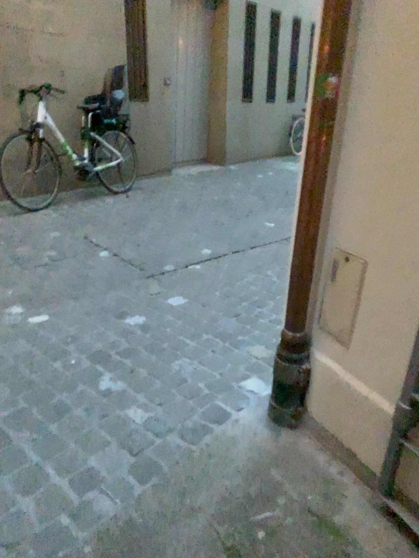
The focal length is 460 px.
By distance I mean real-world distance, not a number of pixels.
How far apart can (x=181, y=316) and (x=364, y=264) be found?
4.23 ft

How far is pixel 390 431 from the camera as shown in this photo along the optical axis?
4.28ft

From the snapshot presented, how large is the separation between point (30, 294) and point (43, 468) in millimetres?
1385

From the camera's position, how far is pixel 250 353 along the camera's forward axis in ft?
6.93

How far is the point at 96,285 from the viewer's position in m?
2.79

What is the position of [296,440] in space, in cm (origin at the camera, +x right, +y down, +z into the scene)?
(31, 59, 160)

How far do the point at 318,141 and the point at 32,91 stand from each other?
153 inches

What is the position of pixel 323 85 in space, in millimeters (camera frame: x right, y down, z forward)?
(315, -517, 1255)

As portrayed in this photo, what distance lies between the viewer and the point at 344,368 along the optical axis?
4.85 feet

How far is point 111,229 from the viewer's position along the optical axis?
3.79 metres

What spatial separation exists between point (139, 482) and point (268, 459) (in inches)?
16.8

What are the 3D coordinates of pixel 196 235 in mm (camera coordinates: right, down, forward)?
(-103, -315, 3834)

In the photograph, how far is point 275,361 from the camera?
1.65 m

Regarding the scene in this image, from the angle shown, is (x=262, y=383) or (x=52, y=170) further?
(x=52, y=170)

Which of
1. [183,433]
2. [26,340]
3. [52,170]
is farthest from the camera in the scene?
[52,170]

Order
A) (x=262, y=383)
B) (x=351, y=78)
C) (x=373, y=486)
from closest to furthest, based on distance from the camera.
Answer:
1. (x=351, y=78)
2. (x=373, y=486)
3. (x=262, y=383)

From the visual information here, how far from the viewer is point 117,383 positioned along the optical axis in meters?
1.85

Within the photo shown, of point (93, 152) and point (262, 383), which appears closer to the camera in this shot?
point (262, 383)

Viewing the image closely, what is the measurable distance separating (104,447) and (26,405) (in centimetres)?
39

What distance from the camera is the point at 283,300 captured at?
2.60 m

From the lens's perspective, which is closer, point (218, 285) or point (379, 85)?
point (379, 85)

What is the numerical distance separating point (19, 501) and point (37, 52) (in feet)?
13.8

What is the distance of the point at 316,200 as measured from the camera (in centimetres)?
139
